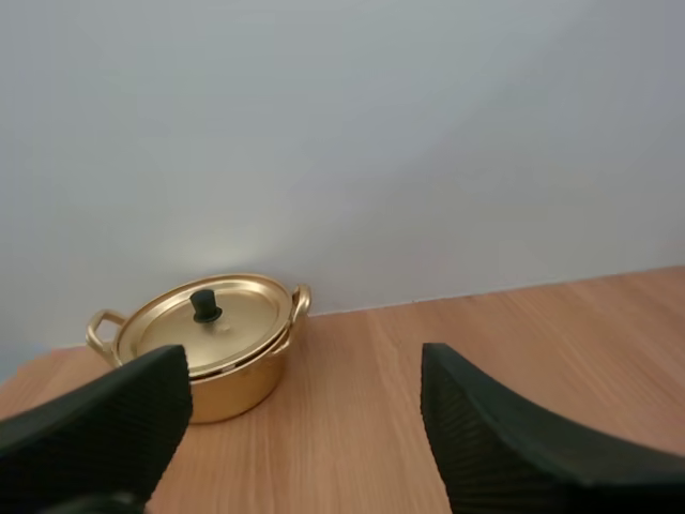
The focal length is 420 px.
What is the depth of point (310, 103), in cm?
41.4
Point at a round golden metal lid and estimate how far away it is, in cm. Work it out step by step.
Pixel: (222, 334)
Opposite edges: (119, 357), (290, 296)
Size in pixels = sqrt((290 - 119)^2 + (357 - 296)^2) = 182 px
Real size ≈ 16.0 cm
Distance = focal length * real size / size in pixels = 420 * 16.0 / 182 = 36.9 cm
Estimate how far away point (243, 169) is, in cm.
43.6
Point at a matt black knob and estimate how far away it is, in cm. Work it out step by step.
Pixel: (203, 300)
Opposite edges: (203, 289), (209, 322)
Size in pixels = sqrt((209 - 203)^2 + (322 - 289)^2) = 34 px
Real size ≈ 3.1 cm
Distance = focal length * real size / size in pixels = 420 * 3.1 / 34 = 38.3 cm
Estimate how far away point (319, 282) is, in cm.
50.9
